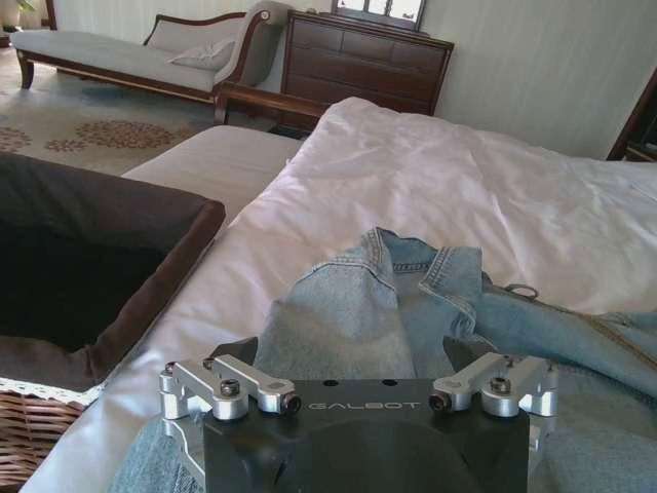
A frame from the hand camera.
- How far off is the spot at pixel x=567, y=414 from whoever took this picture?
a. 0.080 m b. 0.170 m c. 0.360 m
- c
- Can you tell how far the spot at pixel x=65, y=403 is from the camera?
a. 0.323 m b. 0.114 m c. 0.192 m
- a
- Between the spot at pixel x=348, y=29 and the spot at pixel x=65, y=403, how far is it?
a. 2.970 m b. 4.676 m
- a
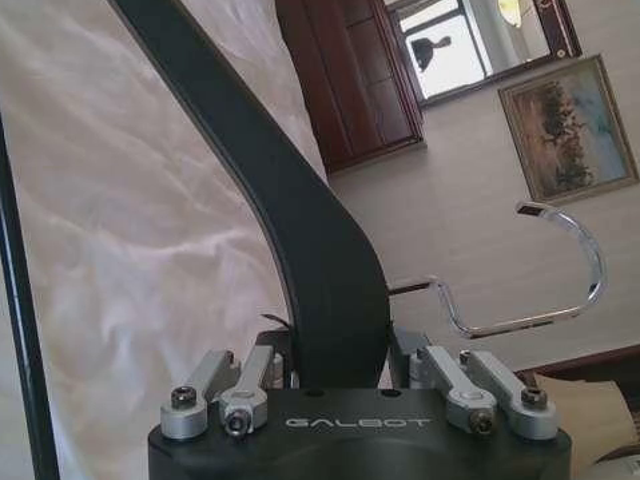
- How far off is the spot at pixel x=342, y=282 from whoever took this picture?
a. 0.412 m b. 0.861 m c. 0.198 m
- c
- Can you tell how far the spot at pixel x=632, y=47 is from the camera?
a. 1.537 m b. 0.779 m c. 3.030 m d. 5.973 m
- c
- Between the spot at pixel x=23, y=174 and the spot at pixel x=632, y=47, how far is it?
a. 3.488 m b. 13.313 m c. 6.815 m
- a
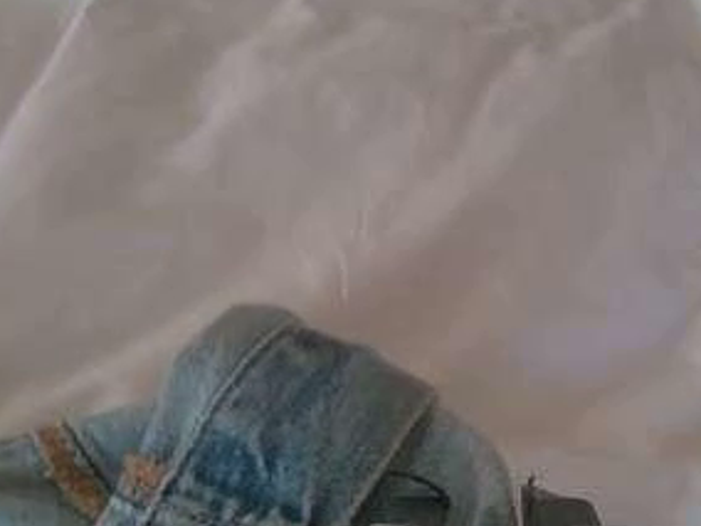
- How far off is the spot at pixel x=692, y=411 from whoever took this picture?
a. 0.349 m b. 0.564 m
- a
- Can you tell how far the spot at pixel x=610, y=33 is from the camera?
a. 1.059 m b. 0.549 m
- b
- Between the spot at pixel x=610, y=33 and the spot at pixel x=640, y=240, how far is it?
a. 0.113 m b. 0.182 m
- b
